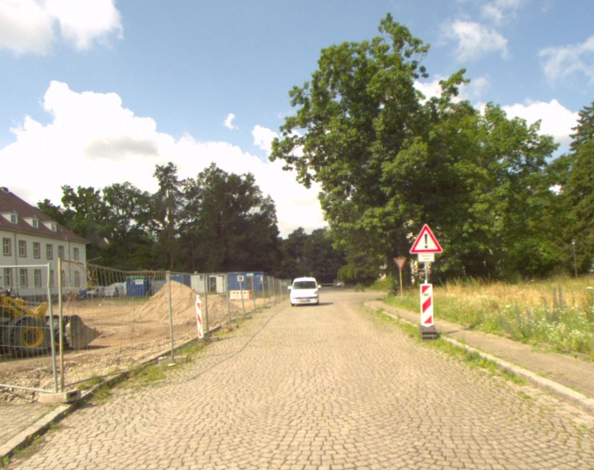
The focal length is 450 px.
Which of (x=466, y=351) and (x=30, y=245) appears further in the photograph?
(x=30, y=245)

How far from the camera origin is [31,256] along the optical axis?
62.6 m

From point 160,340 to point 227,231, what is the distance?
64629mm

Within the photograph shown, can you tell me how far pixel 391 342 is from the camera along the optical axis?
12.3 m

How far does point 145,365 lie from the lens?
32.8 ft

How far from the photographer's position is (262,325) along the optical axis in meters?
17.8

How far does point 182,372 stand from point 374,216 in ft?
67.3

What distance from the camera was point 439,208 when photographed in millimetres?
30937

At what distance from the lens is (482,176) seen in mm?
28150

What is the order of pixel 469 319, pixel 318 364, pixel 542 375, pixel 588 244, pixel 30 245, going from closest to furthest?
1. pixel 542 375
2. pixel 318 364
3. pixel 469 319
4. pixel 588 244
5. pixel 30 245

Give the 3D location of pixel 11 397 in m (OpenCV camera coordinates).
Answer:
(-4.26, 2.47, 6.83)

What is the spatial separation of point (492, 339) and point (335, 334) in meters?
4.69

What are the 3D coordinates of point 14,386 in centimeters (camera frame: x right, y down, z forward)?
(-519, 283, 844)

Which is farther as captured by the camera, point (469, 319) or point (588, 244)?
point (588, 244)

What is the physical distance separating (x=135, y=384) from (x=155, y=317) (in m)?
19.0

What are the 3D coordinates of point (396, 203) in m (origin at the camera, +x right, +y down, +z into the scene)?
(6.60, -1.96, 29.27)

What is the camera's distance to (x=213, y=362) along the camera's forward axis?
10.2 m

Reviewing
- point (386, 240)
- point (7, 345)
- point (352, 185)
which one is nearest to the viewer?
point (7, 345)

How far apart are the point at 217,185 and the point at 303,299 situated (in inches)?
2121

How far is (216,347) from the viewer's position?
1243 centimetres

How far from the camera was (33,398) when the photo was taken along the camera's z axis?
7.10m

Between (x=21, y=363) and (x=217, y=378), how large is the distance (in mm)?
5750
